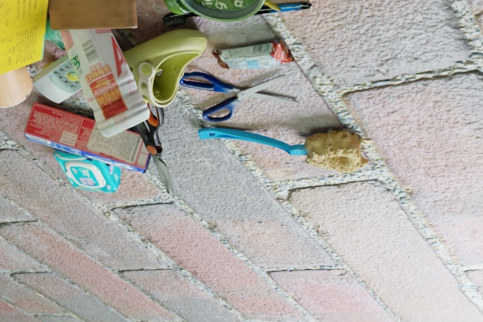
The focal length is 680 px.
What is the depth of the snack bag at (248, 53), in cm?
87.2
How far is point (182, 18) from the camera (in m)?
0.818
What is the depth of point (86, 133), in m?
1.077
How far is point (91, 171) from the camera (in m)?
1.170
